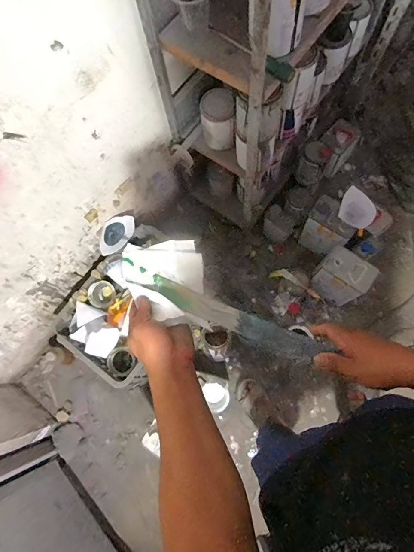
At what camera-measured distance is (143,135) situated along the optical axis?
1.032m

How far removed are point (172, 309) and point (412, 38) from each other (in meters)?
1.919

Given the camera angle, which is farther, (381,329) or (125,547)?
(381,329)

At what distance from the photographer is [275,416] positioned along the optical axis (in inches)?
48.28

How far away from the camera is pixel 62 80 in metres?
0.691

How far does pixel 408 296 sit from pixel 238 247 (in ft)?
2.394

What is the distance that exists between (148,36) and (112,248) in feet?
2.171

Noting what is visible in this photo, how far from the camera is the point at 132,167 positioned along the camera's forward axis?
1097 mm

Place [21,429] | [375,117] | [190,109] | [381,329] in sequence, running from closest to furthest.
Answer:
[190,109] → [21,429] → [381,329] → [375,117]

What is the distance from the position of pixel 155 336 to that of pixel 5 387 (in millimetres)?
1146

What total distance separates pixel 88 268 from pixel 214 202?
55.4 centimetres

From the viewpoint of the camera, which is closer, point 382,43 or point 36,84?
point 36,84

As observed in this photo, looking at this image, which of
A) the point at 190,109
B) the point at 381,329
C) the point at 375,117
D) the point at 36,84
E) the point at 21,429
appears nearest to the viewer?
the point at 36,84

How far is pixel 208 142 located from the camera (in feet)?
3.525

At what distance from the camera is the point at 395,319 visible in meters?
1.370

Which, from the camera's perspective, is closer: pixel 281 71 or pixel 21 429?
pixel 281 71

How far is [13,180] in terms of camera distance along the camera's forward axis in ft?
2.475

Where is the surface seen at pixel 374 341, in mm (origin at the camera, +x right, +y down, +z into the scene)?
(654, 258, 1335)

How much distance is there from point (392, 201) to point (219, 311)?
4.343ft

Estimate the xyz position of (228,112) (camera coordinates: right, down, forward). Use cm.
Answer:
(6.4, -49.2, 102.5)

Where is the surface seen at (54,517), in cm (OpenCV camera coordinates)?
(-46.8, 74.1, 104.6)

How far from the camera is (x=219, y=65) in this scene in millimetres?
738

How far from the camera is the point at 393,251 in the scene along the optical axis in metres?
1.436
